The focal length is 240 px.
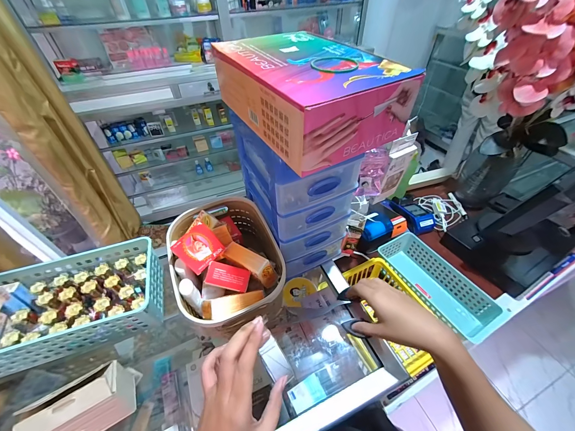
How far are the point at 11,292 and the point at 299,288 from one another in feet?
1.655

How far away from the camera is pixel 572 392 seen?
1.131 meters

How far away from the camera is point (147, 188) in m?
1.757

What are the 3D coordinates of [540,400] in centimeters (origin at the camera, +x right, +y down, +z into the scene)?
(118.5, 86.9, 113.8)

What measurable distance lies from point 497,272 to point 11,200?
78.19 inches

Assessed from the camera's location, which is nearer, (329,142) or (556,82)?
(329,142)

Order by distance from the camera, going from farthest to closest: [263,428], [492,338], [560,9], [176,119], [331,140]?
[176,119], [492,338], [560,9], [263,428], [331,140]

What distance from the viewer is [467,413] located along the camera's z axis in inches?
12.10

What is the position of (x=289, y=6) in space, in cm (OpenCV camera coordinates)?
(1.7, -135.5, 157.6)

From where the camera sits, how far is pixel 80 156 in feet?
4.029

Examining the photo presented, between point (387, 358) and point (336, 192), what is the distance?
10.45 inches

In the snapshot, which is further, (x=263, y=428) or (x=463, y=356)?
(x=463, y=356)

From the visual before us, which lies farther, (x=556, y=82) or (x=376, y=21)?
(x=376, y=21)

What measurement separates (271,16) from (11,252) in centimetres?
175.2

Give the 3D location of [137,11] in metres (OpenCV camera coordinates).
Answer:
(-0.743, -1.014, 1.209)

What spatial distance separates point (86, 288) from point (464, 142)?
8.562ft

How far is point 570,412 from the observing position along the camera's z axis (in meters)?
1.093

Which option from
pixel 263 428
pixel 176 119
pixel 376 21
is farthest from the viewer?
pixel 376 21

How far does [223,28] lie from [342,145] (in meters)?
1.549

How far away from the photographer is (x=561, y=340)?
4.222 feet

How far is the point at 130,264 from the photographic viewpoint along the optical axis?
0.429 meters

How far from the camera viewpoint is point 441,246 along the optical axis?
805 mm

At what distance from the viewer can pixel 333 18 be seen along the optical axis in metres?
1.732
